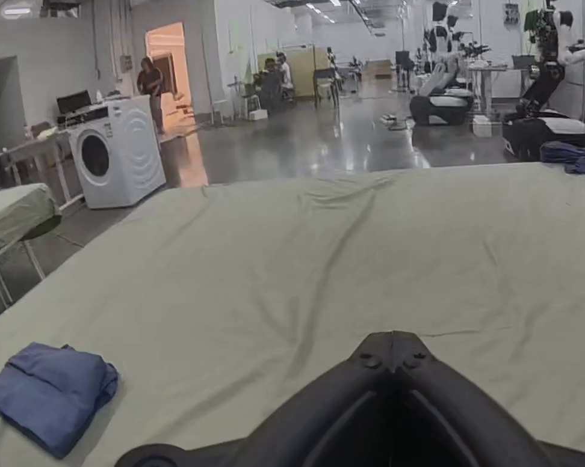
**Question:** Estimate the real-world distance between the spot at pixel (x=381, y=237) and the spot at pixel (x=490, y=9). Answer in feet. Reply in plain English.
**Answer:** Close to 20 ft.

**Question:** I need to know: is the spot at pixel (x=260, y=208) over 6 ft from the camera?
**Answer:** No

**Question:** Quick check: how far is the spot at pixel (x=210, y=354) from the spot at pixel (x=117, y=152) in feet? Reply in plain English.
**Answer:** About 8 ft.

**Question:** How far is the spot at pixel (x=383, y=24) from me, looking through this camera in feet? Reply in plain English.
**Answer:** That's 21 ft.

